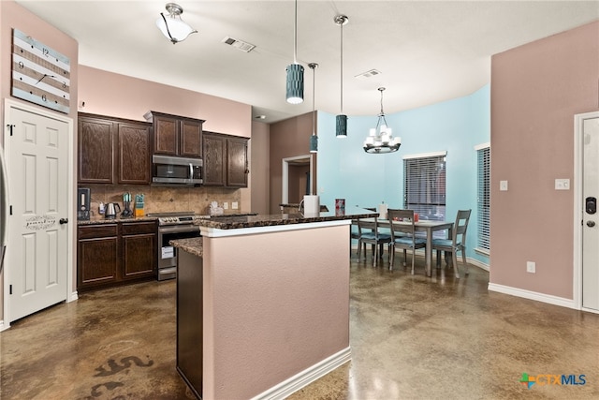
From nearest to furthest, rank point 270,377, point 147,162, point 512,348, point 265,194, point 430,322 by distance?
point 270,377, point 512,348, point 430,322, point 147,162, point 265,194

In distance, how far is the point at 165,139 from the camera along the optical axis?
446cm

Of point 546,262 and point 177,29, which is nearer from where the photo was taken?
point 177,29

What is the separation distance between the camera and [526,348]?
7.88ft

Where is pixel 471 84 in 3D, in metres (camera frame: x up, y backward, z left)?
(1.83, -4.89, -2.73)

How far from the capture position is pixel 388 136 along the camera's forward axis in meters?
4.69

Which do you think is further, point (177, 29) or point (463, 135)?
point (463, 135)

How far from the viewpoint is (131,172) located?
14.0 feet

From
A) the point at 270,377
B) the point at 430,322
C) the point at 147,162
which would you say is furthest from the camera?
the point at 147,162

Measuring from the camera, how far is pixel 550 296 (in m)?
3.43

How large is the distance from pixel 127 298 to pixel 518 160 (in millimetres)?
4894

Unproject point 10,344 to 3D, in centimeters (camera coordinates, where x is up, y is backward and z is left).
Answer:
(-116, -247, 232)

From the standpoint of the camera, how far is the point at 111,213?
4.23 meters

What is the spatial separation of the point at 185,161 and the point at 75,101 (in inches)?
59.8

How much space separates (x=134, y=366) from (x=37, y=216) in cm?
199

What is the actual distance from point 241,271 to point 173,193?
12.4 ft

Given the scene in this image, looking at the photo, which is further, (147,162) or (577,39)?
(147,162)

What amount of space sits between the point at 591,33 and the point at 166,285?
5.64 metres

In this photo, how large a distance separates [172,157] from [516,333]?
179 inches

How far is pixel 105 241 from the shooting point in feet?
12.6

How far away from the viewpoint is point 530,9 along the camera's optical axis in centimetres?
291

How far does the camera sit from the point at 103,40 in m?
3.49

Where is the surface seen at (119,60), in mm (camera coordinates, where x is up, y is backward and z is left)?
(1808, -3980, 2335)
